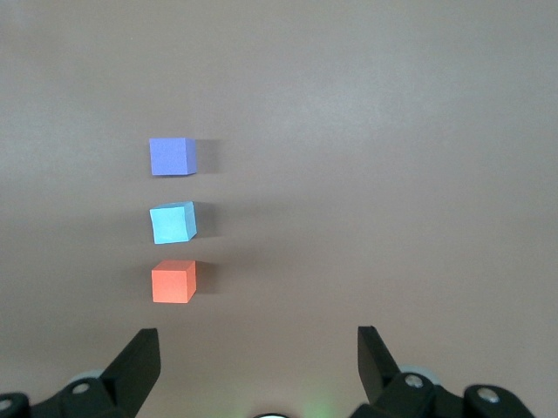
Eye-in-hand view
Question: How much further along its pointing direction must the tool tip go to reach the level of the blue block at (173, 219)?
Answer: 0.397 m

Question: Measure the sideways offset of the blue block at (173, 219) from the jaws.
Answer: 0.164 m to the left

